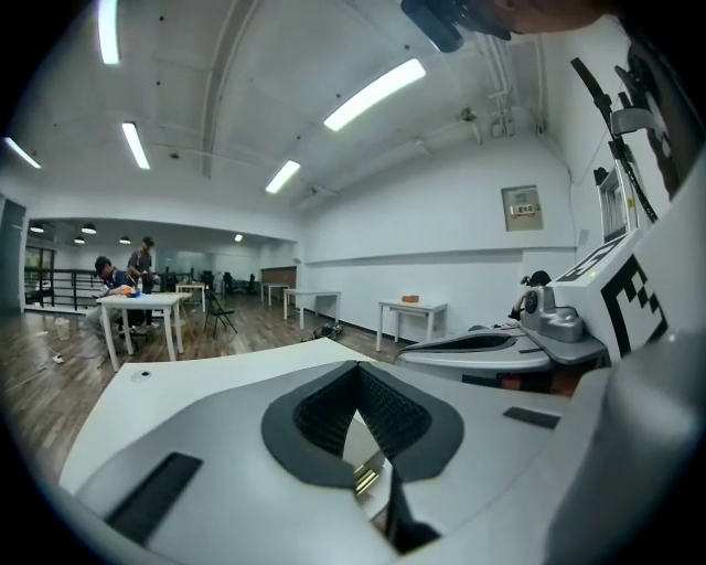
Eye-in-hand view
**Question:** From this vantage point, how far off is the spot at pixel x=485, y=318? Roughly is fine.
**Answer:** 1.8 metres

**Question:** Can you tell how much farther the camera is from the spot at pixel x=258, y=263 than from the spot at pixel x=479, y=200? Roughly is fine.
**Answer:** 4.0 metres

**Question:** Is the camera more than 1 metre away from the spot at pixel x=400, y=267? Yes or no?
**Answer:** Yes

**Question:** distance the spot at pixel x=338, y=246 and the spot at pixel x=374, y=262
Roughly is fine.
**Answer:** 1.0 metres

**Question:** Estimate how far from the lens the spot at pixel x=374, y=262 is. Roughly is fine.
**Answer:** 3.1 metres

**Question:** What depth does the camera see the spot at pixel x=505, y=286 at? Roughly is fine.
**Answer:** 1.6 metres

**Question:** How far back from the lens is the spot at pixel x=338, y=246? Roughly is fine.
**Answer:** 3.6 metres

